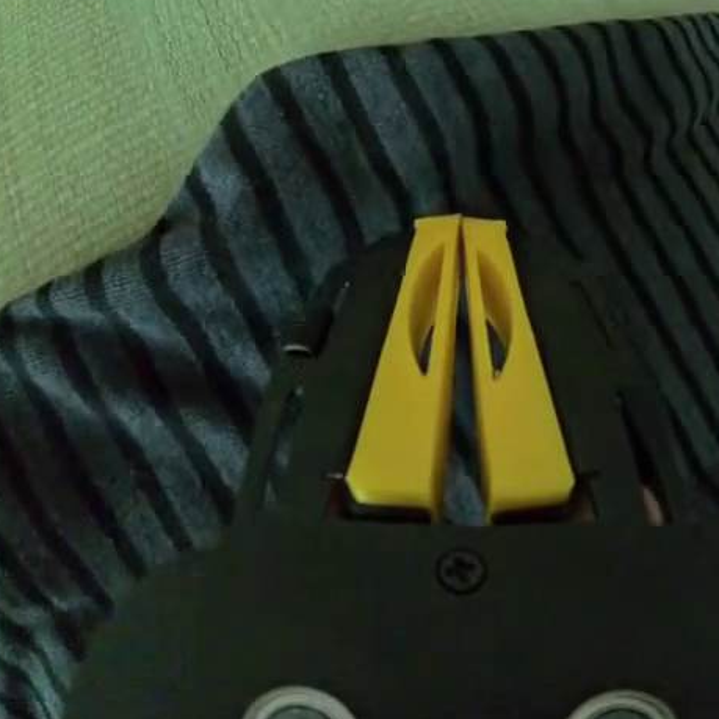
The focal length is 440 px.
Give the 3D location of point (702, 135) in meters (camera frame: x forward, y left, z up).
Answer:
(0.204, -0.227, 0.141)

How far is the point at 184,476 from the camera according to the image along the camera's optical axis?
0.611ft

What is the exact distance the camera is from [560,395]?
7.4 cm

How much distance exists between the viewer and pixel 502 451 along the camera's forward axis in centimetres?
7.1

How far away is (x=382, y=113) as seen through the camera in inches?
6.78

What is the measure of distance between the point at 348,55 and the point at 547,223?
127 millimetres

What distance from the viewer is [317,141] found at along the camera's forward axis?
171 mm

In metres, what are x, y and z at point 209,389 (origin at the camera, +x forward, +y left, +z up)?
(0.188, 0.064, -0.014)

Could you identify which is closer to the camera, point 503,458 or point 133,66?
point 503,458

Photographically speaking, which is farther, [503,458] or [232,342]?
[232,342]

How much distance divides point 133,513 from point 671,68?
38.4cm

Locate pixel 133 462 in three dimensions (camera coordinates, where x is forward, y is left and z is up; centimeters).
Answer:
(18.2, 9.8, -4.8)

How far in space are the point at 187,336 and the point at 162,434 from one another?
0.044 metres

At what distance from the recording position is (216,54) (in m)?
0.204

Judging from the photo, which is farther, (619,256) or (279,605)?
(619,256)

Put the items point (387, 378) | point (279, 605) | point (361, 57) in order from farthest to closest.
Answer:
1. point (361, 57)
2. point (387, 378)
3. point (279, 605)

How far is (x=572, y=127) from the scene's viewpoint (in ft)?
0.623

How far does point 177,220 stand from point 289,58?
0.117 meters

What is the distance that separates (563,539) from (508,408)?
27 millimetres

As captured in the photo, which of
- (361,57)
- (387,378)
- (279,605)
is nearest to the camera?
(279,605)

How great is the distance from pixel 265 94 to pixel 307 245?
7.2 centimetres

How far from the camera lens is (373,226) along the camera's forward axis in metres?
0.180

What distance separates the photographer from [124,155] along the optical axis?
0.203 m
